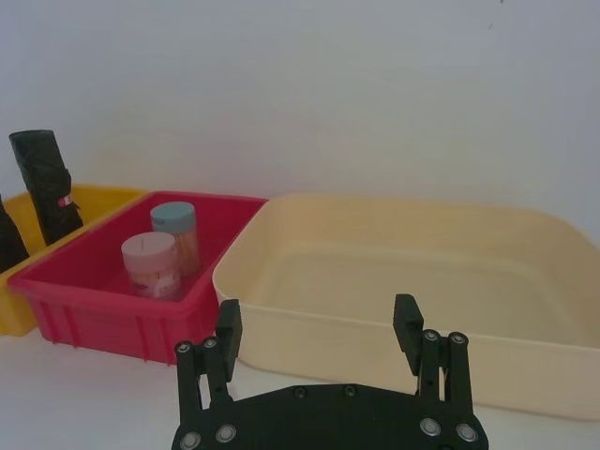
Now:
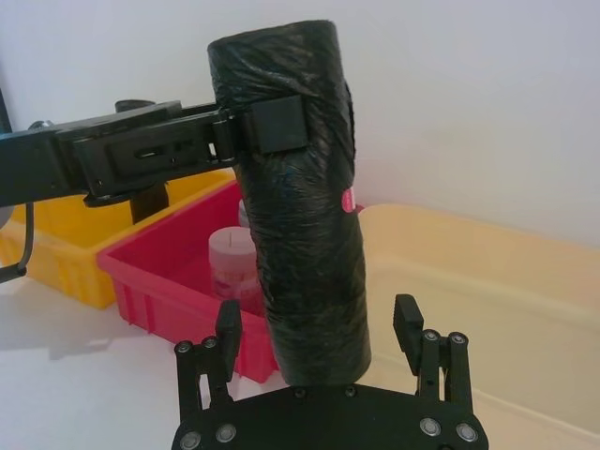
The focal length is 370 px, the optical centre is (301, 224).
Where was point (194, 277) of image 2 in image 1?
[118, 289]
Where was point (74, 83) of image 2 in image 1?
out of view
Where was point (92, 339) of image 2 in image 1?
[15, 365]
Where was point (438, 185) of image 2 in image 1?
[335, 170]
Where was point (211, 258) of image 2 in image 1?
[126, 263]
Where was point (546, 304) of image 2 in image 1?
[438, 257]
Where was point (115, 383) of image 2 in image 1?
[44, 398]
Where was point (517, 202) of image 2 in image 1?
[402, 174]
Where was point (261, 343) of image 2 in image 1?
[180, 328]
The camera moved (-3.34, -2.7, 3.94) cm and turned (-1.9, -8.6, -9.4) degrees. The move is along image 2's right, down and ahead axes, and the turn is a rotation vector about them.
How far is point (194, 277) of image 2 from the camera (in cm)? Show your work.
In image 1: (118, 289)
Lens distortion: small
Corrected for the turn = (118, 289) rotated by (1.9, 8.6, 9.4) degrees = (177, 249)
Disparity in y = 249 − 277 = -28 px
Pixels from centre = 249 − 224 = 25 px
Depth = (focal length × move down − pixels from centre × move ahead) / disparity = (370 × (-2.7) − 25 × 3.94) / (-28) = (-999 − 98.5) / (-28) = -1097.5 / (-28) = 39.2 cm
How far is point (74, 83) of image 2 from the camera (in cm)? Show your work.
In image 1: out of view, so can't triangulate
Depth by eye ≈ 64.3 cm
